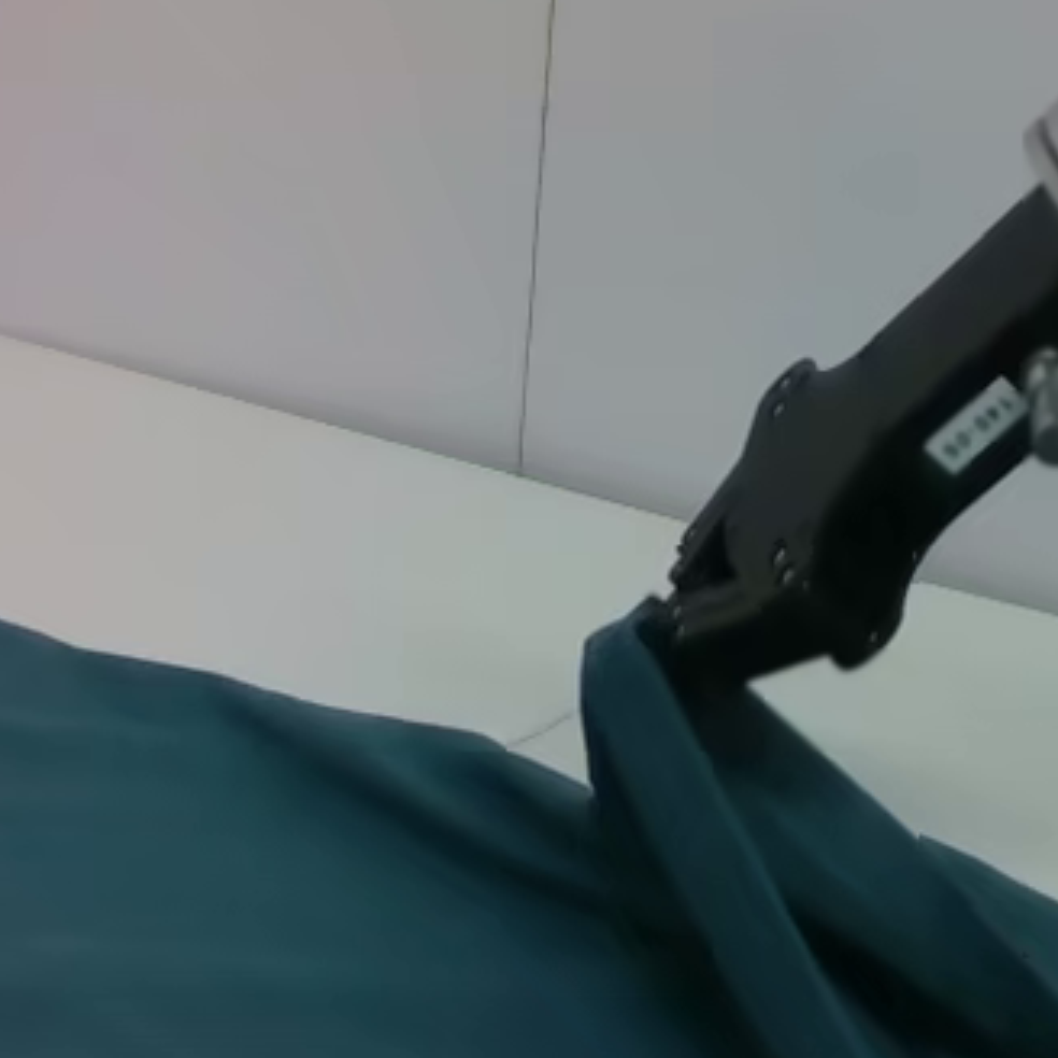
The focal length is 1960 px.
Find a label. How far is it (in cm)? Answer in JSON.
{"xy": [995, 411], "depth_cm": 46.4}
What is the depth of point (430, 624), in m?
0.753
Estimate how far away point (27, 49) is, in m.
1.048
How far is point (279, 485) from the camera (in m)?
0.910
